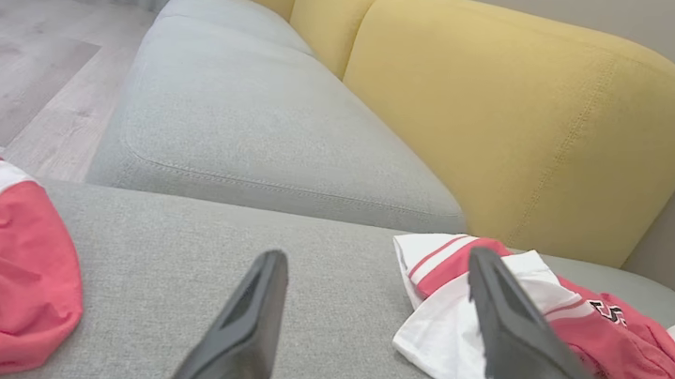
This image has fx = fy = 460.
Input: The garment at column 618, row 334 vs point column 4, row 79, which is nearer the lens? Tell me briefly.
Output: the garment at column 618, row 334
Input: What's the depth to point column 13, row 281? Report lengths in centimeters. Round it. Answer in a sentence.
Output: The camera is 25cm from point column 13, row 281.
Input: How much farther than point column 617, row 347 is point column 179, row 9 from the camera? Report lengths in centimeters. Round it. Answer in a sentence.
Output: Depth difference is 134cm.
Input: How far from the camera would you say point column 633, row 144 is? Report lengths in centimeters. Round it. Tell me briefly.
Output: Approximately 68cm.
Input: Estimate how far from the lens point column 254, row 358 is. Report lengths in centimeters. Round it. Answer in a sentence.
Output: It's roughly 8cm from the lens.
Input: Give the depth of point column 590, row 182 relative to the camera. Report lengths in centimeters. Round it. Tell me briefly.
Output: Looks like 69cm.
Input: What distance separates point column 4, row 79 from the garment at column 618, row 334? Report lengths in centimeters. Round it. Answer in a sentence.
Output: My estimate is 176cm.
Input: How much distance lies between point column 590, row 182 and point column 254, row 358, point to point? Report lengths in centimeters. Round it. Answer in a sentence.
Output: The distance is about 74cm.
